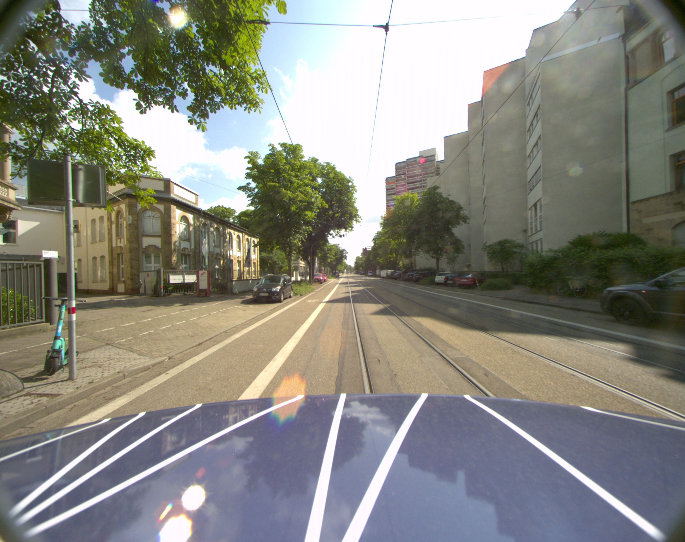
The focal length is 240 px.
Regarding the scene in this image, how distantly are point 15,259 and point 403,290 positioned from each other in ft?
122

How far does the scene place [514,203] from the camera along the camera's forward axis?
92.2 feet

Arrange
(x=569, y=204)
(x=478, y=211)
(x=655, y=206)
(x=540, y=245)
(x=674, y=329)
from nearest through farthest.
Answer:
(x=674, y=329) < (x=655, y=206) < (x=569, y=204) < (x=540, y=245) < (x=478, y=211)

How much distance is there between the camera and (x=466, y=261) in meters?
42.1

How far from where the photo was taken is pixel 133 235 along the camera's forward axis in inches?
738

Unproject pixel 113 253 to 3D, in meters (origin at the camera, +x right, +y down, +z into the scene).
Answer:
(-19.49, -1.71, 20.38)

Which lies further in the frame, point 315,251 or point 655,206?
point 315,251

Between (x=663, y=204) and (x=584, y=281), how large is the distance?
7.33m

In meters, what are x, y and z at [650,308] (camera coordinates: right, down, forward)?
(7.57, 0.86, 5.94)

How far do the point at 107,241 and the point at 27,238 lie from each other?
11.9 m

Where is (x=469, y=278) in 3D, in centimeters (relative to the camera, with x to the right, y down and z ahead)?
(1045, 42, 1998)

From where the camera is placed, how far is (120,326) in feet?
26.7

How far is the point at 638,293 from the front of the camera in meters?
6.15

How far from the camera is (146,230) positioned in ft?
63.8

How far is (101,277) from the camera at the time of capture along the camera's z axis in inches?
863

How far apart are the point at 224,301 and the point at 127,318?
16.8ft

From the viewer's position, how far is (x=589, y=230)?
785 inches

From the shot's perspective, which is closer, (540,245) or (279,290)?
(279,290)

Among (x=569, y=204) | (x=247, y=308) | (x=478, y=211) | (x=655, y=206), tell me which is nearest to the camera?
(x=247, y=308)

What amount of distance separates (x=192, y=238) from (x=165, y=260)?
12.8 ft

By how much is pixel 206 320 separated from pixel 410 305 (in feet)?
29.0

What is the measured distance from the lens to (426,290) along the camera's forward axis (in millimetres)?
20078

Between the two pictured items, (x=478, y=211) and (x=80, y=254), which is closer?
(x=80, y=254)
